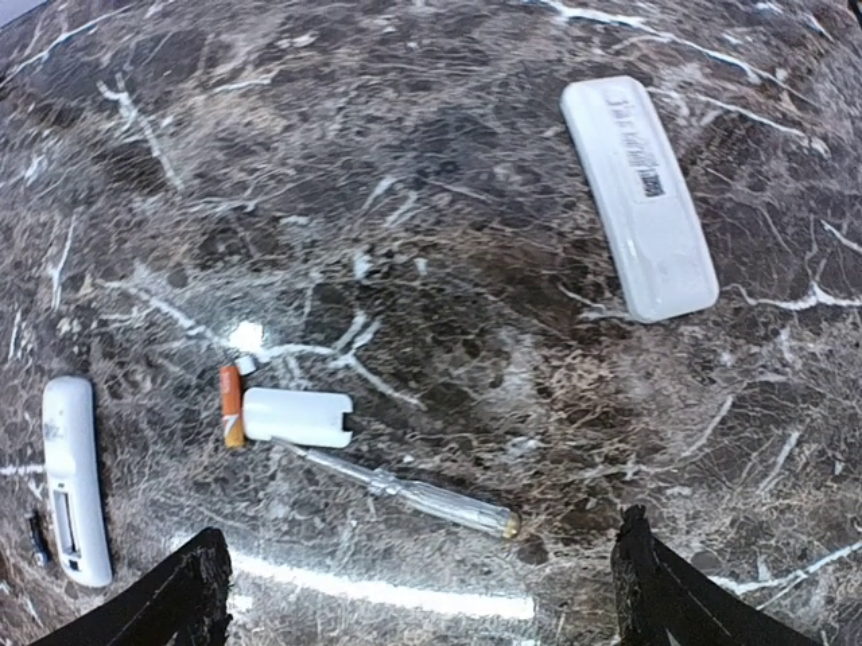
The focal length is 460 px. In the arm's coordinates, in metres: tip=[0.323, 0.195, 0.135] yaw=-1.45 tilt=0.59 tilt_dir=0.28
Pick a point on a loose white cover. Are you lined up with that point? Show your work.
Loose white cover: pixel (298, 419)
Where the gripper would land: (448, 465)
Offset right in the picture: about -0.076 m
Offset up in the picture: about 0.021 m
Picture right, in the arm's axes = (cos(yaw), sin(yaw)) = (cos(-1.45), sin(-1.45)) = (0.121, -0.993)
Picture up, in the arm's axes = (-sin(yaw), cos(yaw)) = (0.993, 0.121)
Move = offset right * picture right + offset up * picture up = -0.076 * (0.121, -0.993) + 0.021 * (0.993, 0.121) = (0.012, 0.078) m
Target = tip + move = (0.323, 0.195) + (0.012, 0.078) = (0.335, 0.273) m
Distance to move = sqrt(0.012^2 + 0.078^2) = 0.079 m
Lined up (within 0.02 m)? 0.079 >= 0.02, so no
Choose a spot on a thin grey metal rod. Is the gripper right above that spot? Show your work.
Thin grey metal rod: pixel (406, 491)
Where the gripper would land: (448, 465)
Offset right in the picture: about -0.021 m
Offset up in the picture: about -0.014 m
Picture right, in the arm's axes = (cos(yaw), sin(yaw)) = (cos(-1.45), sin(-1.45)) = (0.121, -0.993)
Picture up, in the arm's axes = (-sin(yaw), cos(yaw)) = (0.993, 0.121)
Move = offset right * picture right + offset up * picture up = -0.021 * (0.121, -0.993) + (-0.014) * (0.993, 0.121) = (-0.016, 0.019) m
Target = tip + move = (0.323, 0.195) + (-0.016, 0.019) = (0.307, 0.214) m
Distance to move = sqrt((-0.016)^2 + 0.019^2) = 0.025 m
Lined up (within 0.02 m)? 0.025 >= 0.02, so no
